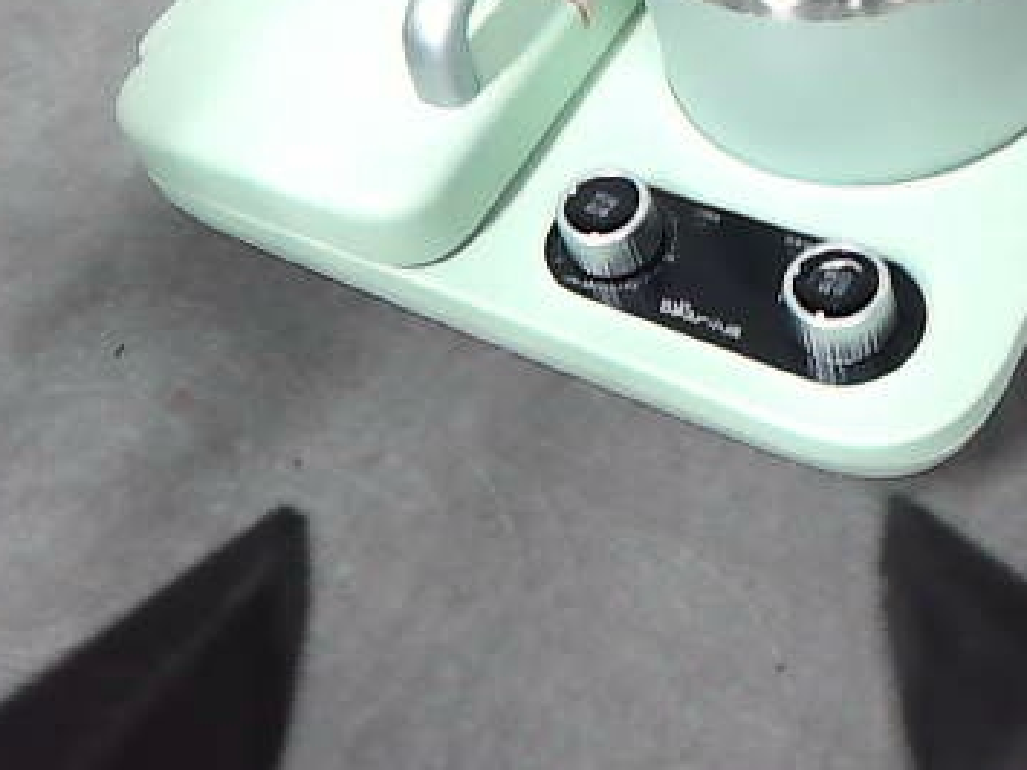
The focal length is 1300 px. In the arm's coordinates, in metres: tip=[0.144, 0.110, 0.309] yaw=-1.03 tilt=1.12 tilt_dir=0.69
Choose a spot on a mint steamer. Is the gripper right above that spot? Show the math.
Mint steamer: at (866, 50)
Where the gripper would land: below the picture
Offset right in the picture ≈ 0.039 m
Offset up in the picture ≈ 0.238 m
Picture right, in the arm's axes = (cos(yaw), sin(yaw)) = (cos(-1.03), sin(-1.03)) = (0.515, -0.857)
Picture up, in the arm's axes = (-sin(yaw), cos(yaw)) = (0.857, 0.515)
Move = offset right × picture right + offset up × picture up = 0.039 × (0.515, -0.857) + 0.238 × (0.857, 0.515) = (0.224, 0.089) m
New position = tip + move = (0.144, 0.110) + (0.224, 0.089) = (0.368, 0.199) m
Distance to move = √(0.224² + 0.089²) = 0.241 m
Lined up (within 0.02 m)? 0.241 ≥ 0.02, so no
